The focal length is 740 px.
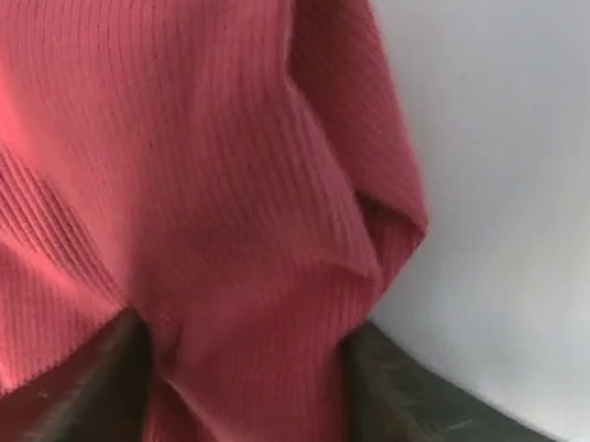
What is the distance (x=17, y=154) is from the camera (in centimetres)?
15.1

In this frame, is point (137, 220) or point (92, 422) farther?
point (137, 220)

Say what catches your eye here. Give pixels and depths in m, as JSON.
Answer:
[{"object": "cloth", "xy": [102, 160], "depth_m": 0.141}]

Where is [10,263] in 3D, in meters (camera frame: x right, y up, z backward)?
(-0.066, -0.010, -0.167)

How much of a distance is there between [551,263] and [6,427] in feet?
0.351

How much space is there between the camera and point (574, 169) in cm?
14.1

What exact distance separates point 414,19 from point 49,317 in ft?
0.334

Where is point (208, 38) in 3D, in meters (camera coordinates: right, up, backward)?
(-0.015, 0.032, -0.128)

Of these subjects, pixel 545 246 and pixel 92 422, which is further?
pixel 545 246

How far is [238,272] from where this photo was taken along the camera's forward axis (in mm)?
139

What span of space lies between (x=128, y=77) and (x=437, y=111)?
0.060 m

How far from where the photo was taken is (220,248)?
0.453 feet

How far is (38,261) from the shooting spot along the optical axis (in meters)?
0.160

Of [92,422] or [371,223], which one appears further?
[371,223]

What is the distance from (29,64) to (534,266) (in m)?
0.107

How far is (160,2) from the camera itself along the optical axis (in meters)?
0.129

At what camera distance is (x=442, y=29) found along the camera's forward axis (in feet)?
0.460

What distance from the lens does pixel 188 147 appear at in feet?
0.440
